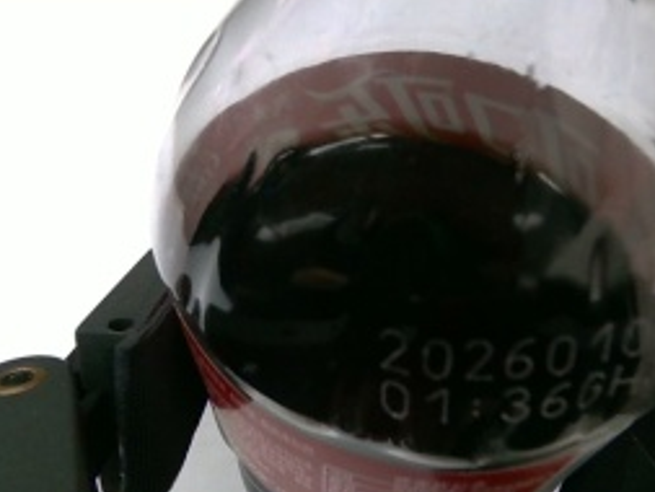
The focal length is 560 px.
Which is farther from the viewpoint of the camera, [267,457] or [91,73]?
[91,73]

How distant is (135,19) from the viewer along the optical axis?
1.113 ft

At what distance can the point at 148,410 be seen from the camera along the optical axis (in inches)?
3.05

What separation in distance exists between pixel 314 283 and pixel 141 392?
3.4 cm

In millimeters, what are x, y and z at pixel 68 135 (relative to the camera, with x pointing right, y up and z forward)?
(-122, 52, 272)

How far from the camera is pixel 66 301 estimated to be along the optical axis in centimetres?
21.3

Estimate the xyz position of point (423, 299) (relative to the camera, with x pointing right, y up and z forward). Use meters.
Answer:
(0.010, -0.005, 0.055)

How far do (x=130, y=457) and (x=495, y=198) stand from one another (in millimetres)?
59

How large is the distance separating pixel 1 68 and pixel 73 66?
0.120ft

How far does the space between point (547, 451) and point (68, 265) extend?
205mm

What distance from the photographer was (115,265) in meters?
0.224

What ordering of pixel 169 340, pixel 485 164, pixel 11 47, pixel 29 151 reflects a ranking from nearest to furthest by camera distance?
1. pixel 485 164
2. pixel 169 340
3. pixel 29 151
4. pixel 11 47

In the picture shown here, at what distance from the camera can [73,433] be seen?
0.063 meters

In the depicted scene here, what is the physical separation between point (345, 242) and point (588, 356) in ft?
0.094

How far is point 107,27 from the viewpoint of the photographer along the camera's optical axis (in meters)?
0.333

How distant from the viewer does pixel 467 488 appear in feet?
0.214

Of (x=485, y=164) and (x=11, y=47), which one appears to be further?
(x=11, y=47)

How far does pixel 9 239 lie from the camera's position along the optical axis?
232 millimetres

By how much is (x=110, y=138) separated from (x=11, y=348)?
0.112 metres

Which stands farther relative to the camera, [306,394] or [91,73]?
[91,73]

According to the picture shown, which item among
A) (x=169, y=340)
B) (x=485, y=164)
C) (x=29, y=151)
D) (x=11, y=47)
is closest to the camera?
(x=485, y=164)

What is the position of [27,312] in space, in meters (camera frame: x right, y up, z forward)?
(-0.110, -0.024, 0.210)

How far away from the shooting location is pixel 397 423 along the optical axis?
0.198ft
